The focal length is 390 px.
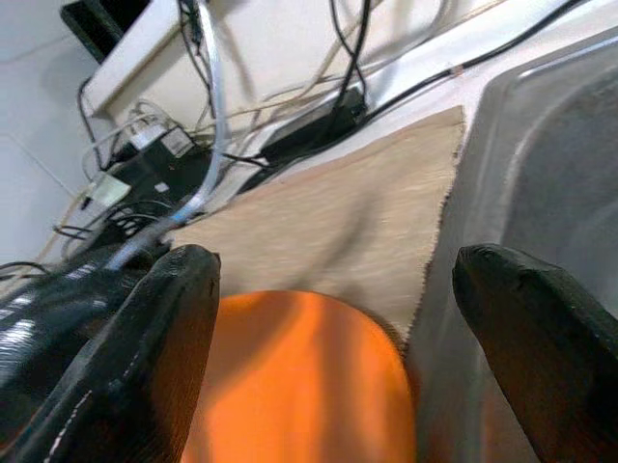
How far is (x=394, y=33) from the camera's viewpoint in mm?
396

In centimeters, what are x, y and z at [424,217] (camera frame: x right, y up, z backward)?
(6.6, 0.4, -22.2)

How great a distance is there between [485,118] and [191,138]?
1.471 ft

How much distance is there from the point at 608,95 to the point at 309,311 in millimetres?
226

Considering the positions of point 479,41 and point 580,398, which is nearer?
point 580,398

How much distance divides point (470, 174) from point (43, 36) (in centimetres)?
77.0

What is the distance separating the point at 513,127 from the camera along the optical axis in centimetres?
24.9

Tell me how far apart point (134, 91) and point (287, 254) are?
1.644 ft

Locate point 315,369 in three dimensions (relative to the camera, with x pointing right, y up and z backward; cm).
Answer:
(0.3, -6.3, -16.7)

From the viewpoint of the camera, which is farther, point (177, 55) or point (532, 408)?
point (177, 55)

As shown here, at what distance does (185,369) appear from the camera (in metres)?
0.074

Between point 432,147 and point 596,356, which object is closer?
point 596,356

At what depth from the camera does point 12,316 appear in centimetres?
10.0

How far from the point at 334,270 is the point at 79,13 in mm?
671

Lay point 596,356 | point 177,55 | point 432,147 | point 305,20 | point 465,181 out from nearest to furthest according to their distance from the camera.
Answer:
point 596,356 → point 465,181 → point 432,147 → point 305,20 → point 177,55

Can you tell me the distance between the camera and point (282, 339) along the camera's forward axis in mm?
201

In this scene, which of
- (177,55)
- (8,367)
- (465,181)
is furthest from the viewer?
(177,55)

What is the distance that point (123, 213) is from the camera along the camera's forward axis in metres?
0.522

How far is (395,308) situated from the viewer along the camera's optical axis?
17.8 centimetres

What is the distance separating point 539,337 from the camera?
68 mm

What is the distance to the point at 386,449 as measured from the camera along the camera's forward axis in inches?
4.74

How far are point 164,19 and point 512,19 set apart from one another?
1.281 ft

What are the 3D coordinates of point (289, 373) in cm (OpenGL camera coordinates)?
(-0.9, -6.9, -17.7)
